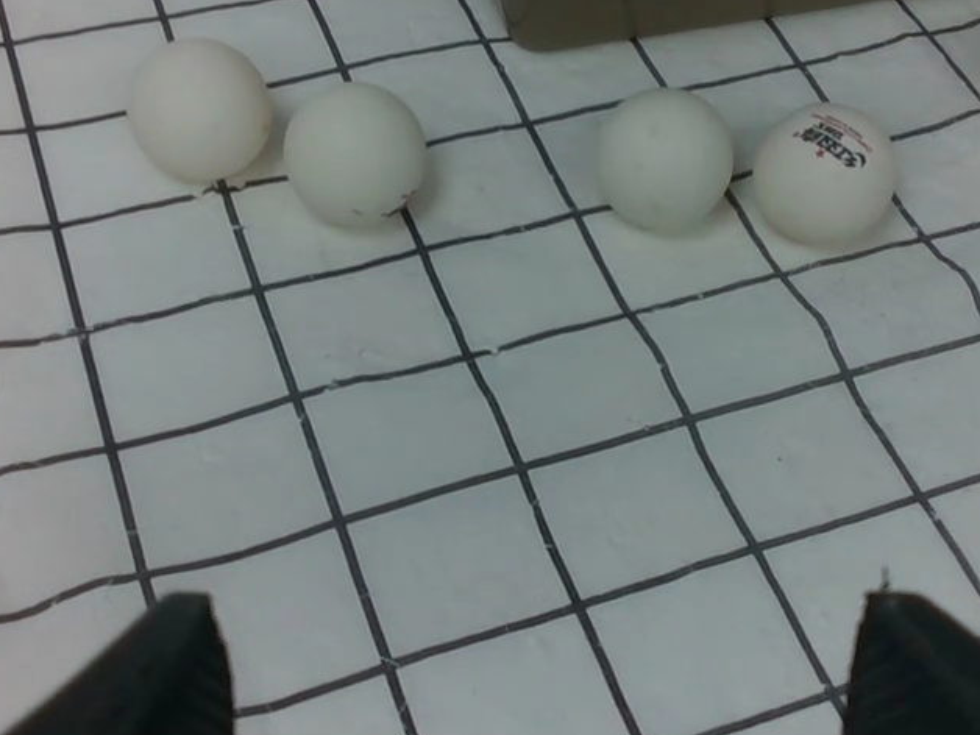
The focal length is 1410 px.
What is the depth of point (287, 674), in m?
0.328
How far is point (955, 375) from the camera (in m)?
0.397
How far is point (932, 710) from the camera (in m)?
0.097
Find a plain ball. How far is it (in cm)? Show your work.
Pixel: (356, 152)
Opposite edges: (316, 95), (394, 212)
Apparent size = √((394 − 316)² + (212 − 95)²) = 141 px
True size ≈ 3.9 cm
Depth = focal length × true size ÷ apparent size = 1410 × 3.9 ÷ 141 = 39.0 cm
